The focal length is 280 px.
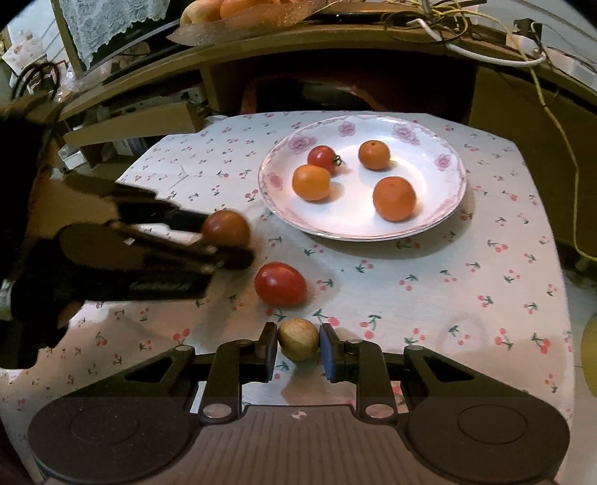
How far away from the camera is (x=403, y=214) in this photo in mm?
196

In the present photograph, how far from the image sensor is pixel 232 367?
0.253ft

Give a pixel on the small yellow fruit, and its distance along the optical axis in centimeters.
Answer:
(299, 338), 13.1 centimeters

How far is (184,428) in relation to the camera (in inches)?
1.83

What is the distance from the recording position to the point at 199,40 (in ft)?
0.930

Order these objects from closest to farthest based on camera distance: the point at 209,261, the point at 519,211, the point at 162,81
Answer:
the point at 209,261
the point at 519,211
the point at 162,81

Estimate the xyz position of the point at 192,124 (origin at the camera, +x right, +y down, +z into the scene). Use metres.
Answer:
(-0.176, -0.225, 0.387)

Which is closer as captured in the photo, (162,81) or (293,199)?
(293,199)

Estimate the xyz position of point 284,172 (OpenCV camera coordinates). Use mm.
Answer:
(-16, -86, 253)

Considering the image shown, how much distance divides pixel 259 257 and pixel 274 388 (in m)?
0.103

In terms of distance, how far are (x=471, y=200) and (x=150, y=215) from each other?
270mm

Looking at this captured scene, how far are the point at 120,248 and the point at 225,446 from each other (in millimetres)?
118

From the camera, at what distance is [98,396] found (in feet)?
0.165

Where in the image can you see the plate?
[438,217]

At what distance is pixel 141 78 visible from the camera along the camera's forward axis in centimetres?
33.7

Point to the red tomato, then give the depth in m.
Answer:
(280, 284), 0.176 m

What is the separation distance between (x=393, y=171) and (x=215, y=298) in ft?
0.646

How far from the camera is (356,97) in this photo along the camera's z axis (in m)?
0.356

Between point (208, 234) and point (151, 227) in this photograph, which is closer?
point (208, 234)

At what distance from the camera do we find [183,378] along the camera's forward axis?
0.072 m
